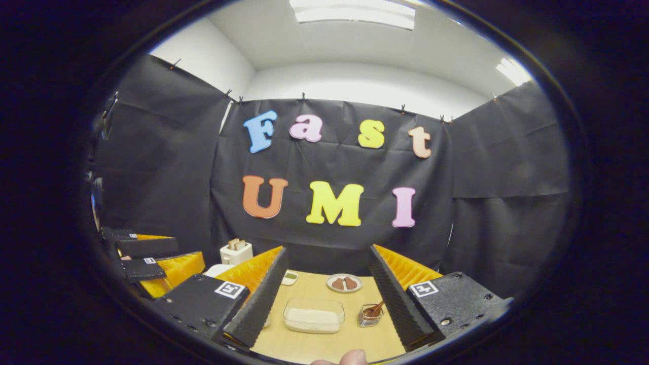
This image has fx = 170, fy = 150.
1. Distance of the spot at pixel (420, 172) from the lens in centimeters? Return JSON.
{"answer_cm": 107.0}
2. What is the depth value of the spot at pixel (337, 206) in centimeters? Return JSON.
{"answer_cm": 104.6}
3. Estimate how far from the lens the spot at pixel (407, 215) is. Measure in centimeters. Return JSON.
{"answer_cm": 100.2}
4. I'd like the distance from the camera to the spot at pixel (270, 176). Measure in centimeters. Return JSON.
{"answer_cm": 106.4}
